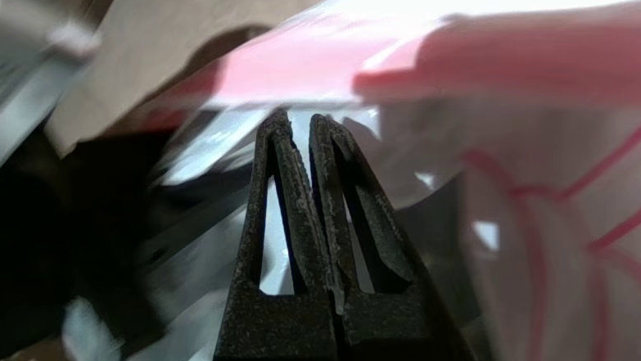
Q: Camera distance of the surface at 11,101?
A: 9cm
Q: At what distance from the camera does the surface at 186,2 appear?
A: 54cm
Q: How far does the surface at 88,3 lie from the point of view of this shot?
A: 57cm
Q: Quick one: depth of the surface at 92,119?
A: 58cm
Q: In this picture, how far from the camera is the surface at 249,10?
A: 52cm
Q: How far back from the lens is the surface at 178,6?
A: 55cm
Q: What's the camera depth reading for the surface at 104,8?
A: 58cm
